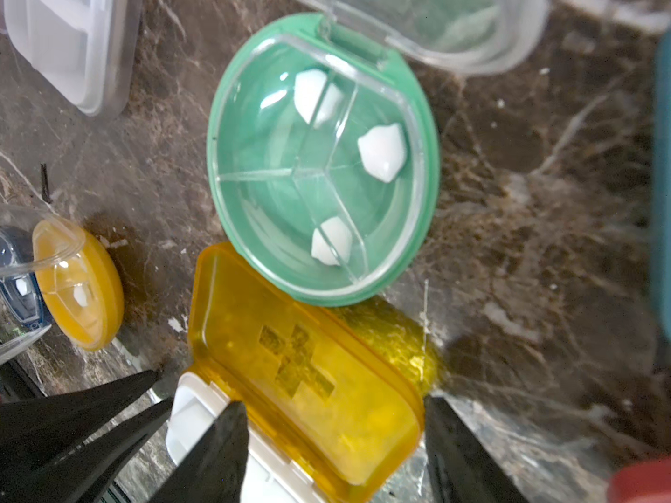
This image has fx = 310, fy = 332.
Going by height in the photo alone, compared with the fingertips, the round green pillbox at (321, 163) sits higher.
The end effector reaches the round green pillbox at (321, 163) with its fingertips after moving 0.5 cm left, 6.3 cm up and 3.5 cm forward.
